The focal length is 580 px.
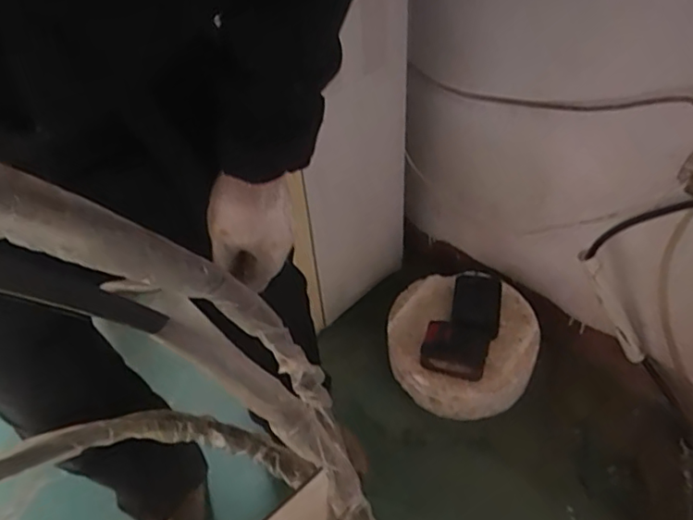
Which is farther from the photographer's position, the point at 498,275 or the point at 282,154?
the point at 498,275

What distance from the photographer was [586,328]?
3.845 feet

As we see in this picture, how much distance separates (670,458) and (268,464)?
0.803 meters

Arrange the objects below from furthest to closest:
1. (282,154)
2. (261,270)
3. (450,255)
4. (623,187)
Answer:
(450,255), (623,187), (261,270), (282,154)

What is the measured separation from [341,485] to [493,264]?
0.800 m

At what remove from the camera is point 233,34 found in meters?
0.515

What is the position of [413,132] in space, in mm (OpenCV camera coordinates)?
(135, -258, 1182)

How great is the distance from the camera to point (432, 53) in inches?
43.93

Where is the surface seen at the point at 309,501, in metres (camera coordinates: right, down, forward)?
(-0.032, 0.211, 0.509)

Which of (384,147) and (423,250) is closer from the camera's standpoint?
(384,147)

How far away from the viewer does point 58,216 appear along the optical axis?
347 millimetres

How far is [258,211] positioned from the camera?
1.820 feet

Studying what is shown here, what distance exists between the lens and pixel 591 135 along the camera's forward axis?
0.883m

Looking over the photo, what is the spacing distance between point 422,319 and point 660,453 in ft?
1.642

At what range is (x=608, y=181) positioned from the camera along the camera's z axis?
87.1 centimetres

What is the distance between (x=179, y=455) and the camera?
0.923 m

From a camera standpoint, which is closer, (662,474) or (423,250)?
(662,474)

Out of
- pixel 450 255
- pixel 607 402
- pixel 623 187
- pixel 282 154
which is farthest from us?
pixel 450 255

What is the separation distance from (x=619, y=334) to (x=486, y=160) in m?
0.395

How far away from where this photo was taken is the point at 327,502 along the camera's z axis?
1.713 ft

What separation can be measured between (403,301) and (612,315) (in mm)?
400

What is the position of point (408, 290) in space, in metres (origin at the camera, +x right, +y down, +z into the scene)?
(0.132, 0.066, 1.238)

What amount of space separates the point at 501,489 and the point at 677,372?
37.9cm
